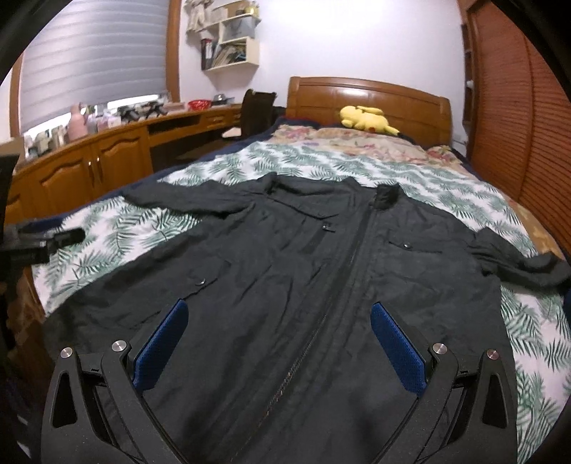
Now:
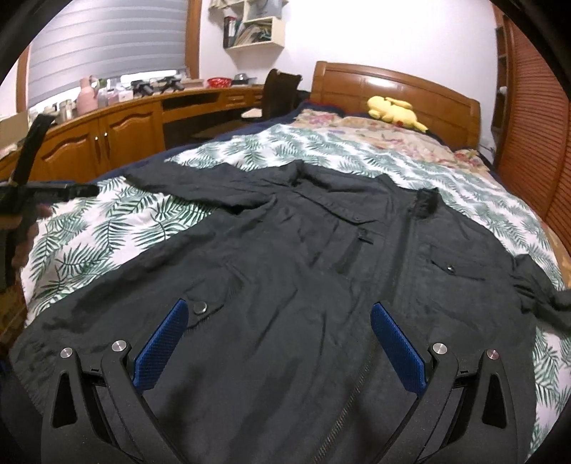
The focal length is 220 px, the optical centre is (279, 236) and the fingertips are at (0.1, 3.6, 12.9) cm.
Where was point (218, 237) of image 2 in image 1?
[210, 236]
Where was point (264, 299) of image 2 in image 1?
[246, 272]
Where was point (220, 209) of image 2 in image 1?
[210, 216]
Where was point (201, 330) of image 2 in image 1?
[201, 295]
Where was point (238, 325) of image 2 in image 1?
[226, 290]
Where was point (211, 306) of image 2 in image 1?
[208, 280]
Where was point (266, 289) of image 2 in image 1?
[247, 266]
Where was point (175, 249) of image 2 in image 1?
[178, 246]
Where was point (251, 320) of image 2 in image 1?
[237, 285]
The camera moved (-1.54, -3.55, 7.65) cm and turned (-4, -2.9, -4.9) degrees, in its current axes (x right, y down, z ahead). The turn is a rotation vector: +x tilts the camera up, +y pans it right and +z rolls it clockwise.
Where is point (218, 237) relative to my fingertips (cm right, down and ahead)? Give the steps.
Same point in image 1: (210, 236)
Lens distortion: small
Corrected for the turn = (210, 236) rotated by (4, 2.9, 4.9) degrees = (223, 215)
Shift in y = 215 - 237 = -22 px
Pixels from centre = 215 - 236 = -21 px
Depth = (focal length * move down - pixels from centre * move ahead) / shift = (220 * (-3.55) - (-21) * 7.65) / (-22) = (-781 - (-160.65)) / (-22) = -620.35 / (-22) = 28.2 cm
Right of the camera: about -8.1 cm
Down from the camera: about 0.1 cm
From the fingertips = (right, down, depth) - fingertips = (-8.1, 0.1, 28.2) - (0.1, 3.6, 12.9) = (-8.2, -3.5, 15.3) cm
Between the fingers? no
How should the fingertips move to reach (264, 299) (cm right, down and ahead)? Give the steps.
Same point in image 1: (246, 272)
Lens distortion: small
Corrected for the turn = (246, 272) rotated by (4, 2.9, 4.9) degrees = (255, 254)
Shift in y = 254 - 299 = -45 px
Pixels from centre = 254 - 236 = 18 px
Depth = (focal length * move down - pixels from centre * move ahead) / shift = (220 * (-3.55) - 18 * 7.65) / (-45) = (-781 - 137.7) / (-45) = -918.7 / (-45) = 20.4 cm
Right of the camera: about -1.4 cm
Down from the camera: about 6.0 cm
From the fingertips = (right, down, depth) - fingertips = (-1.4, 6.0, 20.4) - (0.1, 3.6, 12.9) = (-1.5, 2.4, 7.5) cm
Between the fingers? no
